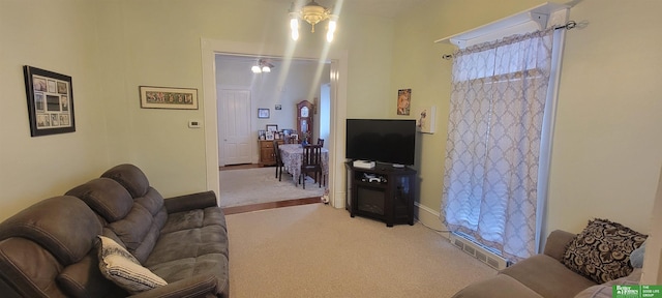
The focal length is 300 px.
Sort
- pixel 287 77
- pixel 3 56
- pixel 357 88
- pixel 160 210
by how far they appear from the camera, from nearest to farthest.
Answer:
1. pixel 3 56
2. pixel 160 210
3. pixel 357 88
4. pixel 287 77

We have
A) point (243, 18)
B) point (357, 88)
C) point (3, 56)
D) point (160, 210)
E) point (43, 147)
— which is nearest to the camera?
point (3, 56)

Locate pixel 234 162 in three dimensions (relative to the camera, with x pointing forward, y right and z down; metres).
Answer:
(8.03, -2.62, 0.38)

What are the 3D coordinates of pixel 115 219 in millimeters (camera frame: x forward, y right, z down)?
(2072, -1510, 496)

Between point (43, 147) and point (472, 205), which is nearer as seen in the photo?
point (43, 147)

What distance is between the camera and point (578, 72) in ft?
7.25

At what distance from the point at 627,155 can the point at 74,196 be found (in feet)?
12.1

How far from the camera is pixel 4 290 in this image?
1.20 m

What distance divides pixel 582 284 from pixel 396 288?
1.23 metres

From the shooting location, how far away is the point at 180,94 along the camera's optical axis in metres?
3.55

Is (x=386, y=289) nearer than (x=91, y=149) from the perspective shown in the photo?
Yes

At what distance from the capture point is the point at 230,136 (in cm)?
791

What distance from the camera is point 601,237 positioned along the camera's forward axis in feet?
6.18

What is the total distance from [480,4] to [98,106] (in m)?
4.15

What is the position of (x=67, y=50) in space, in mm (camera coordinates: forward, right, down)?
(2559, -2276, -854)

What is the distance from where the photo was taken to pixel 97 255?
1.57m

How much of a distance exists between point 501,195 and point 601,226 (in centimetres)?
82

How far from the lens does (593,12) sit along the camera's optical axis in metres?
2.11

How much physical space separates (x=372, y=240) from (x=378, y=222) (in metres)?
0.56

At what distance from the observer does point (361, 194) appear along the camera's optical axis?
159 inches

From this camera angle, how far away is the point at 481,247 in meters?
2.94

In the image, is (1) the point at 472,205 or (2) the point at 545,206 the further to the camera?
(1) the point at 472,205

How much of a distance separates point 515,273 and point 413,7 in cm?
337
